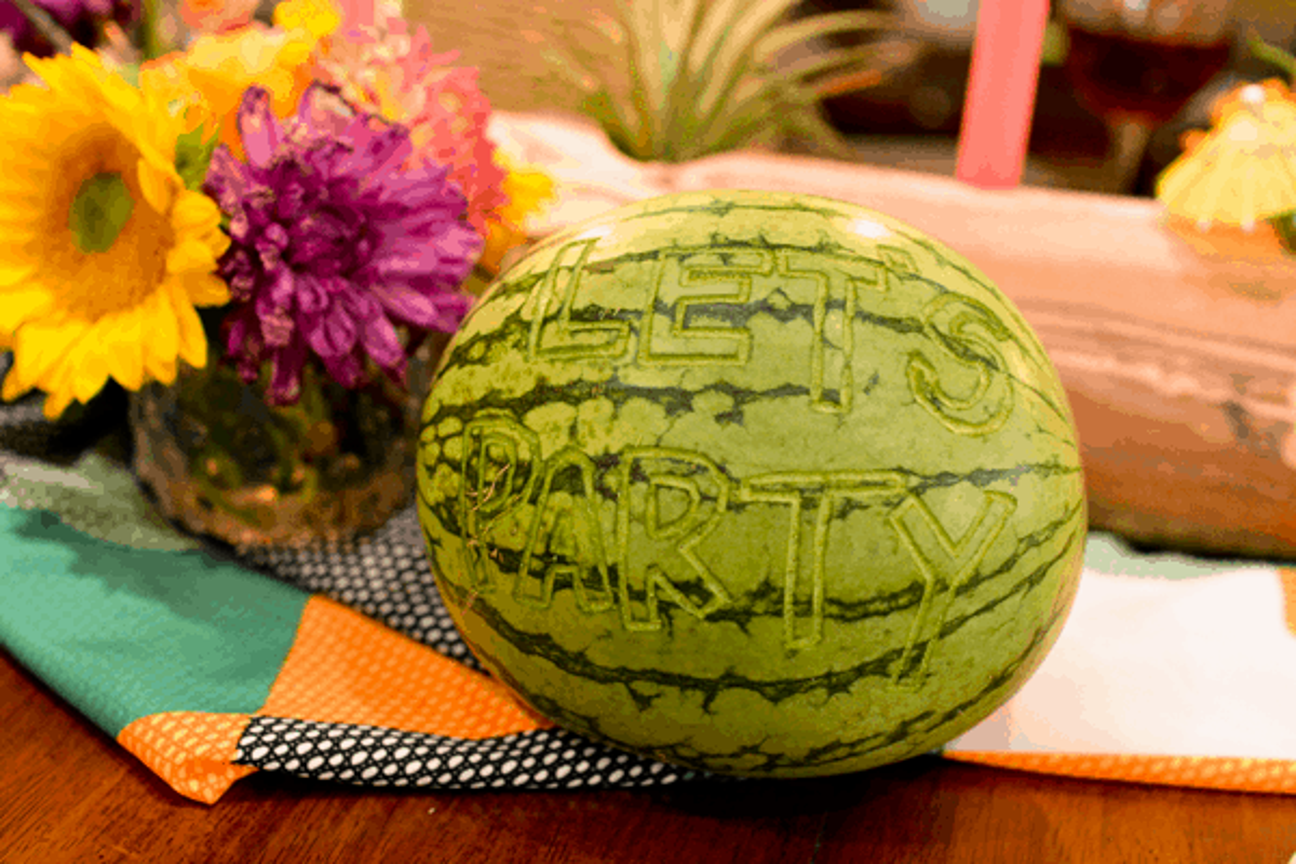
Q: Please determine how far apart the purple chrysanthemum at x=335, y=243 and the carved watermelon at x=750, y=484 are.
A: I'd say 0.204 m.
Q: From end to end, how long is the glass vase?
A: My estimate is 0.136 m.
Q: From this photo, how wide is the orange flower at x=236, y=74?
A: I'd say 0.070 m.
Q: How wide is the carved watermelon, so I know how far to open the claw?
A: About 0.233 m.
